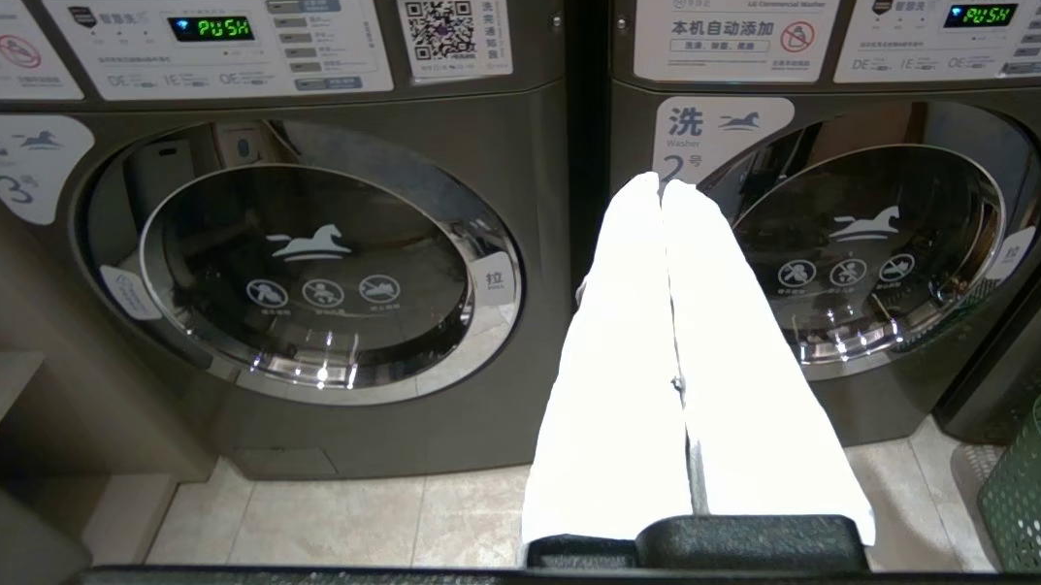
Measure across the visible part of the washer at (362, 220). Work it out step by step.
Real size ~ 64.6 cm
Edge pixels: (29, 234), (566, 213)
Size in the image = sqrt((566 - 29)**2 + (234 - 213)**2) = 537 px
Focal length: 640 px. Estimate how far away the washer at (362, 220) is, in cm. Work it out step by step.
Distance = focal length * real size / size in the image = 640 * 64.6 / 537 = 77.0 cm
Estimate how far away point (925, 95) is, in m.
0.69
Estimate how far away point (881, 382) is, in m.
1.14
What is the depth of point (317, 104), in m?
0.64
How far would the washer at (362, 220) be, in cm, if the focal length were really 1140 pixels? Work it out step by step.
Distance = focal length * real size / size in the image = 1140 * 64.6 / 537 = 137.1 cm
